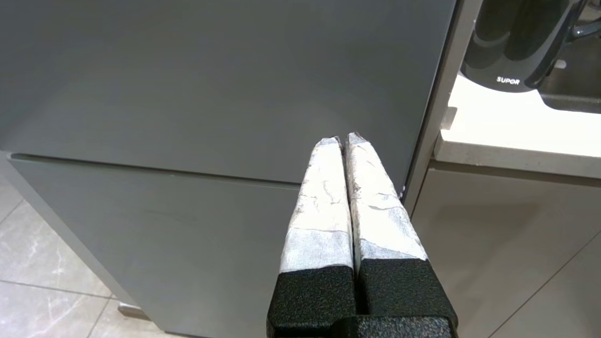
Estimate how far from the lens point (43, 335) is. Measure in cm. Approximately 111.0cm.
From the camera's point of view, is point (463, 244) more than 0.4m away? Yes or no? yes
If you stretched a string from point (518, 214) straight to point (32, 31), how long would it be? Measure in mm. Roughly 667mm.
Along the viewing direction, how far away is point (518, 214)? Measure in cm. Maybe 55.0cm.
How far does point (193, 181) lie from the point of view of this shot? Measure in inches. The depth is 17.6in.
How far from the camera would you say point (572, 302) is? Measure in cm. Point (572, 302) sits about 72.6cm away.
